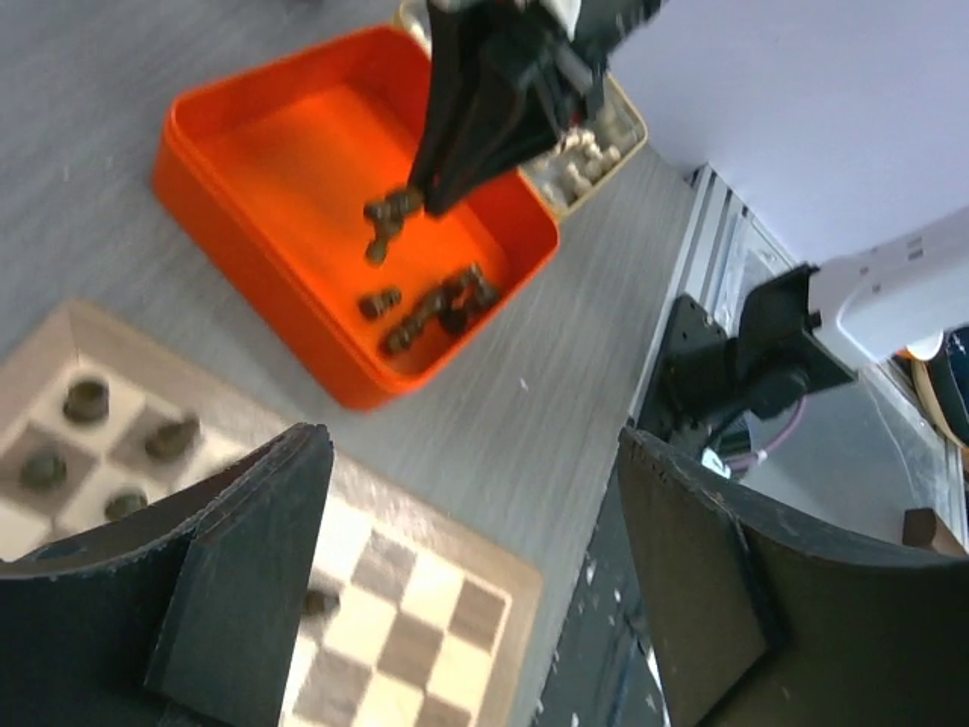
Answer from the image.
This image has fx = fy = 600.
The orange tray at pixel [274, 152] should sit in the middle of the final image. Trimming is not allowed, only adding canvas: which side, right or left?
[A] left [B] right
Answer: A
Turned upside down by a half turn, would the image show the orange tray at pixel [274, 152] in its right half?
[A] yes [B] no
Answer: A
